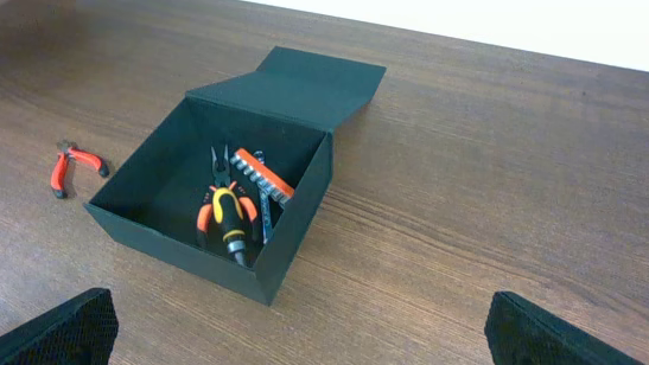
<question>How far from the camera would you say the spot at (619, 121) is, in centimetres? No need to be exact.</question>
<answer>About 54 cm.</answer>
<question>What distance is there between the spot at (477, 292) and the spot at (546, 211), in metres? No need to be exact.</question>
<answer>0.14 m or so.</answer>
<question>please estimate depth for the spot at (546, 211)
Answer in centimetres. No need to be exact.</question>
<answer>Looks like 46 cm.</answer>
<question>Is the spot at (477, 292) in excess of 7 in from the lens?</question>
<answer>yep</answer>
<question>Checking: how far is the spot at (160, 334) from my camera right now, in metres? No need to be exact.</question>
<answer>It's 0.38 m away.</answer>
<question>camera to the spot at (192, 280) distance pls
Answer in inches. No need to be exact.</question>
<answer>Roughly 16 in.</answer>
